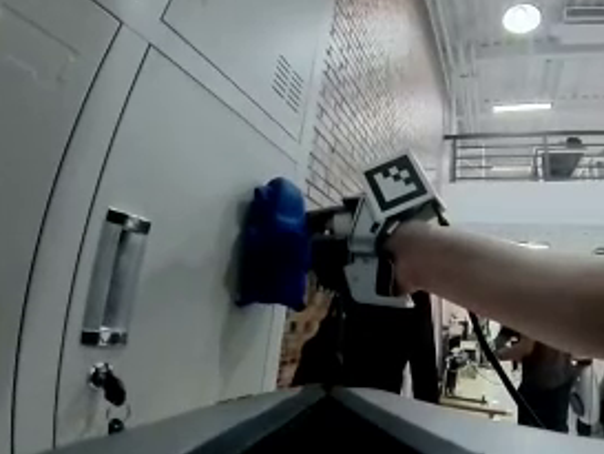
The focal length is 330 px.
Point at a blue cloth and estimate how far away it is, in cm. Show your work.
Location: (273, 266)
Endpoints: (270, 304), (281, 179)
Size in the image = √((281 - 270)² + (304 - 179)²) = 125 px
Actual size ≈ 14.6 cm
Distance from the camera = focal length · actual size / size in the image = 330 · 14.6 / 125 = 38.5 cm
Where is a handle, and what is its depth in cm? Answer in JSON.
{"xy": [120, 253], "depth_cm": 24.0}
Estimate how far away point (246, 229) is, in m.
0.377
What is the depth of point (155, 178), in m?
0.270
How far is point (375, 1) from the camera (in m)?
2.134
